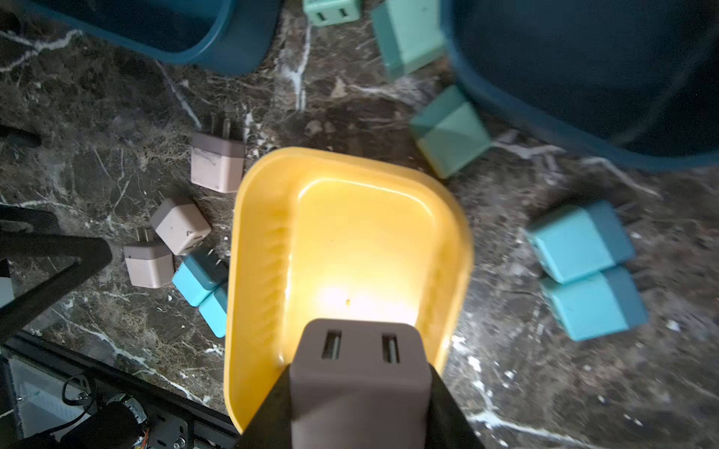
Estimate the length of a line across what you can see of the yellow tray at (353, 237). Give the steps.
Physical size ≈ 16.9 cm
Edge pixels: (228, 287), (462, 302)
Size in the image = √((462 - 228)² + (302 - 287)²) = 234 px
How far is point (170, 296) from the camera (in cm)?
30.7
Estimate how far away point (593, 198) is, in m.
0.180
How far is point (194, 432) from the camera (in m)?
0.335
